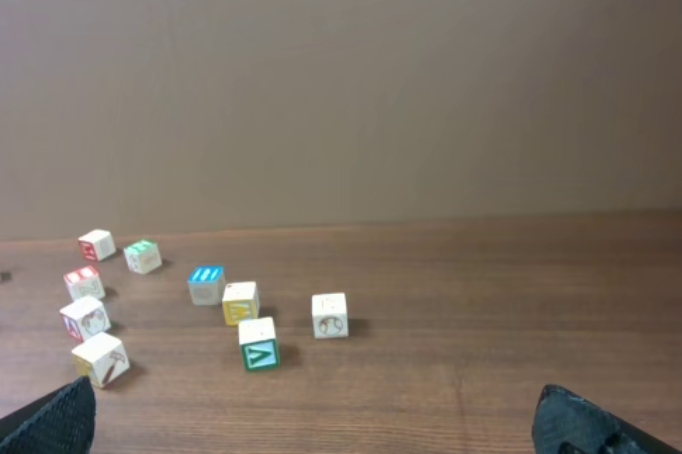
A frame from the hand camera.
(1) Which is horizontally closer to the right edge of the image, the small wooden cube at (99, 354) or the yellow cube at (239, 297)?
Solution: the yellow cube
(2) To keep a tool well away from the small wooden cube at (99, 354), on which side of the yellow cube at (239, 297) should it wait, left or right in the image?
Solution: right
